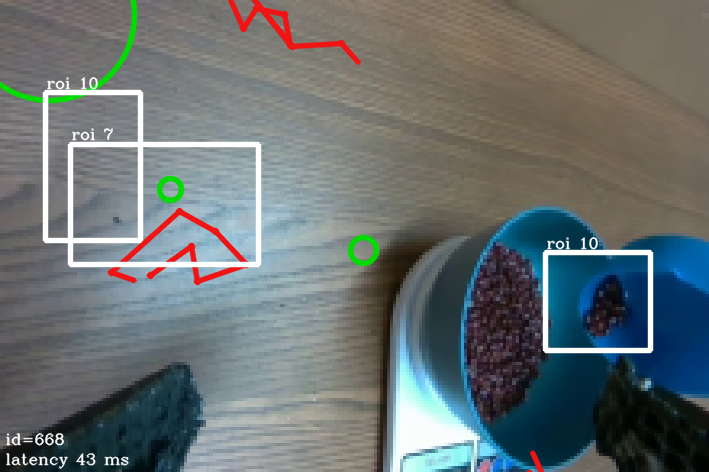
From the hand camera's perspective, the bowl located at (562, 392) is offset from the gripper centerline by 0.18 m down.
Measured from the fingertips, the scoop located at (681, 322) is 0.19 m away.
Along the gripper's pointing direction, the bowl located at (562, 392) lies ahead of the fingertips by 0.17 m.
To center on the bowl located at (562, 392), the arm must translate right.
